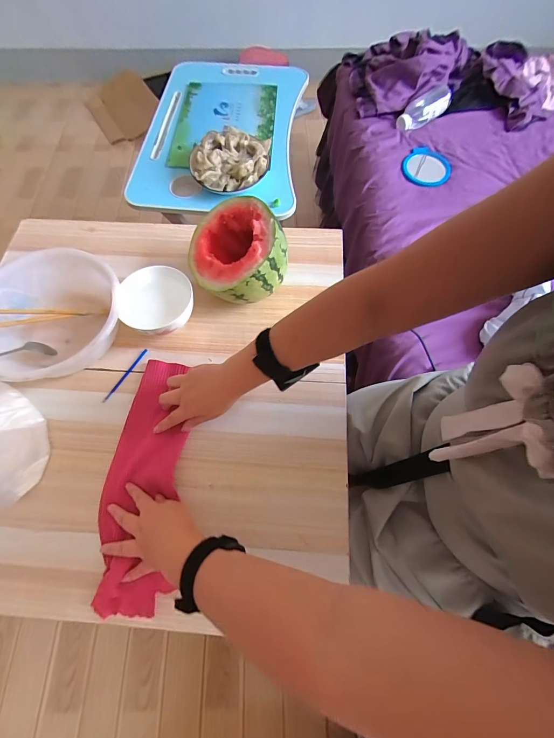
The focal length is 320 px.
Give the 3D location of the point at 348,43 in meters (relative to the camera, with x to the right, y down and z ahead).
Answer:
(0.296, -1.346, 1.311)

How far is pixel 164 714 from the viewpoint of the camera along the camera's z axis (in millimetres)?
770

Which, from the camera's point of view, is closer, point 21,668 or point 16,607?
point 16,607

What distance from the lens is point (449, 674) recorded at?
16.6 centimetres

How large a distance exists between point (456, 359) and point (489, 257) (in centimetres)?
40.2

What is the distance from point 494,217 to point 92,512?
0.586 metres

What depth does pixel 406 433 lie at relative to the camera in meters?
0.479

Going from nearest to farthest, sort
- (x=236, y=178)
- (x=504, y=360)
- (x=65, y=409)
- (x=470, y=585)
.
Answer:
(x=504, y=360), (x=470, y=585), (x=65, y=409), (x=236, y=178)

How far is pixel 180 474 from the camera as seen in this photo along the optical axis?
47.1 cm

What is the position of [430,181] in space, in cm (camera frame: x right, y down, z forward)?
(37.7, -46.0, 77.8)

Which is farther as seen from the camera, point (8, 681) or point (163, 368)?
point (8, 681)

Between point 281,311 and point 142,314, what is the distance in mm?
240

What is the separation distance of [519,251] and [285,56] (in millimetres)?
1577

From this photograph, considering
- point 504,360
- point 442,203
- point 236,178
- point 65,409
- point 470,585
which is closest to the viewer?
point 504,360

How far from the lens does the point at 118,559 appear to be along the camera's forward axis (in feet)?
1.370

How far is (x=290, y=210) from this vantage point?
2.277 ft

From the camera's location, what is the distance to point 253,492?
1.513ft

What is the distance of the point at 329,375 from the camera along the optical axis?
53.0 cm

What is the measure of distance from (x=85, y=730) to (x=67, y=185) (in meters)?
1.906

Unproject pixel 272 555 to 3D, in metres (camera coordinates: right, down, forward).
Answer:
(-0.005, 0.252, 0.427)

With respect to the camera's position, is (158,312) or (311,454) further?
(158,312)

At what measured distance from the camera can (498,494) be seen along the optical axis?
0.237 metres
